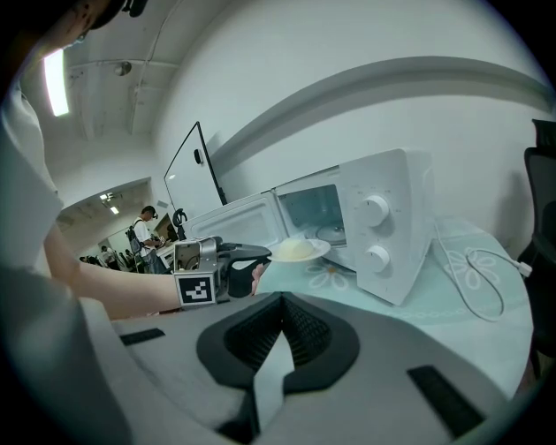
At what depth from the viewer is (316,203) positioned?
595 mm

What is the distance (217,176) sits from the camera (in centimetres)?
129.7

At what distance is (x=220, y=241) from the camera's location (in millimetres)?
263

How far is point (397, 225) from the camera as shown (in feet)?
0.44

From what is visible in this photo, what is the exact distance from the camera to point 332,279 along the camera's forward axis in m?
0.31

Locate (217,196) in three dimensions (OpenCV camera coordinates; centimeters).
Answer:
(-46.3, -19.8, 95.7)

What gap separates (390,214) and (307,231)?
0.39m

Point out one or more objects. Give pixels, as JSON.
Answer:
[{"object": "white cable", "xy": [478, 269]}, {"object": "dish", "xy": [316, 249]}]

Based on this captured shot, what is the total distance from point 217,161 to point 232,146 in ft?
0.97

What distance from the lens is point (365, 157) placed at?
139mm

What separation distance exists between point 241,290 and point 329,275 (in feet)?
0.75

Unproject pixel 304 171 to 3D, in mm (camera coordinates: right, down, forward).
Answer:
(176, -339, 848)

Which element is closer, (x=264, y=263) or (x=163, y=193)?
(x=264, y=263)

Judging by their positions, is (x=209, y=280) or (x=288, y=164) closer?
(x=209, y=280)

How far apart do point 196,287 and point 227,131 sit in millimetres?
1101

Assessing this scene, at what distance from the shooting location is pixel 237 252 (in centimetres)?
24.7

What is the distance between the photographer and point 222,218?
45.3cm

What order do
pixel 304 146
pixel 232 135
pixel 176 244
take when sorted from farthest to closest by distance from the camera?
pixel 232 135 → pixel 304 146 → pixel 176 244
